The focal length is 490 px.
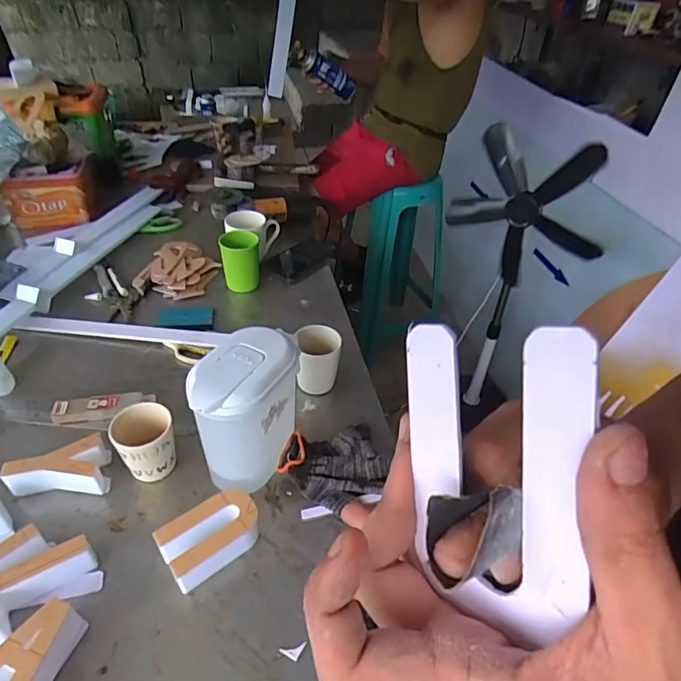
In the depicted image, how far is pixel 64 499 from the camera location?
2.110 feet

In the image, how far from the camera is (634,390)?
1.047m

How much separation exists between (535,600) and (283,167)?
57.79 inches

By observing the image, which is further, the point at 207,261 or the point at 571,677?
the point at 207,261

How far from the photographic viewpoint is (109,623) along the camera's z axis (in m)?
0.514

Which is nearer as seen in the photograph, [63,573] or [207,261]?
[63,573]

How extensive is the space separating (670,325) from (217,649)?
39.86 inches

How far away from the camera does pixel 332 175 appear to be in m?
1.607

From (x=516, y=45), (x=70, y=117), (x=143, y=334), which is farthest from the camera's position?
(x=516, y=45)

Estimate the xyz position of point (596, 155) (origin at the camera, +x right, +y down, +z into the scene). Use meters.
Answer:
(0.564, -0.407, 1.081)

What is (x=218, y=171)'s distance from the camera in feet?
4.784

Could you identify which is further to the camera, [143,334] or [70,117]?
[70,117]

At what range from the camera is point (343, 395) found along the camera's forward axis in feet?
2.599

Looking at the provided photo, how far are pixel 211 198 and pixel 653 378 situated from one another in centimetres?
105.7

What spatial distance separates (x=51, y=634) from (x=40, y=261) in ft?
2.596

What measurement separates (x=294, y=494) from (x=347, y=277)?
1.357 metres

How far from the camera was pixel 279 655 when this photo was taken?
1.627 feet

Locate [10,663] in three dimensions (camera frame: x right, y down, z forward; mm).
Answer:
(-305, 298, 444)

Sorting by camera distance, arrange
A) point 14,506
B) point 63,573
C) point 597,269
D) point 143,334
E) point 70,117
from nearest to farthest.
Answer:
point 63,573, point 14,506, point 143,334, point 70,117, point 597,269

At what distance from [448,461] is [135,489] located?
0.579 meters

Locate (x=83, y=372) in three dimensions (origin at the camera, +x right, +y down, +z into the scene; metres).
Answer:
(-0.432, 0.054, 0.814)

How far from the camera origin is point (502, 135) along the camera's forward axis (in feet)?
4.123

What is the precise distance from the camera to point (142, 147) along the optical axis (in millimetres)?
1654
